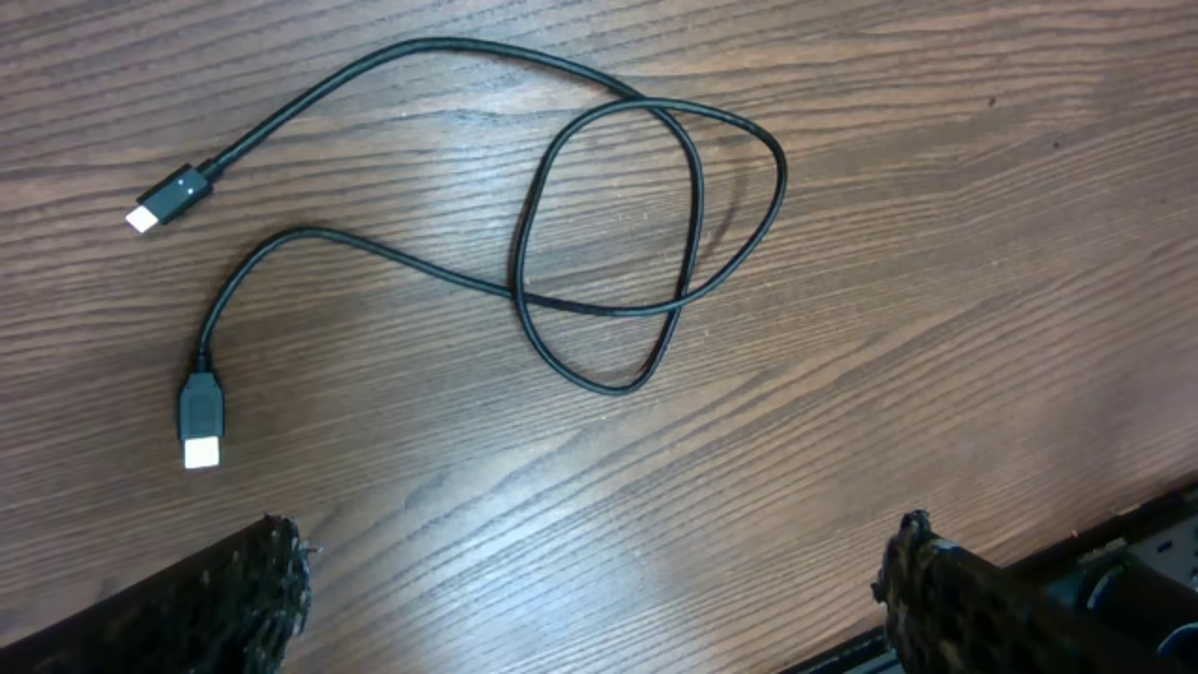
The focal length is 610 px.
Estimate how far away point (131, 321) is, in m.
0.237
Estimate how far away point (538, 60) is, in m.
0.259
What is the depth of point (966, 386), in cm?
38.3
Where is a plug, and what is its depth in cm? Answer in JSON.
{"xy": [201, 395], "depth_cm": 24.1}
